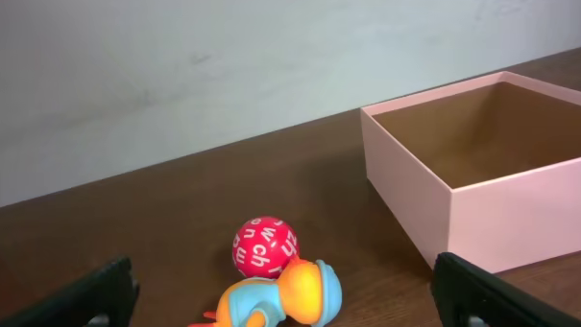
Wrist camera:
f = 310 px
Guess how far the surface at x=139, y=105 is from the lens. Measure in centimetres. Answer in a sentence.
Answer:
In this image, the depth of the surface at x=139, y=105 is roughly 57.5 cm.
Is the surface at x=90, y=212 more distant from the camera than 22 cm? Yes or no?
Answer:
Yes
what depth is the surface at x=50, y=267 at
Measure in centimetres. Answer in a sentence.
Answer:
The surface at x=50, y=267 appears at a camera distance of 41.4 cm.
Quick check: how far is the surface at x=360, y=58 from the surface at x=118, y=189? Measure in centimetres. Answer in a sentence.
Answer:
The surface at x=360, y=58 and the surface at x=118, y=189 are 52.2 cm apart.
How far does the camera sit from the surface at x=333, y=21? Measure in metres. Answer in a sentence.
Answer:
In camera coordinates, the surface at x=333, y=21 has a depth of 0.570 m.
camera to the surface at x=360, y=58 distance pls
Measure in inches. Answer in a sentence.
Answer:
The distance between the lens and the surface at x=360, y=58 is 24.0 in.
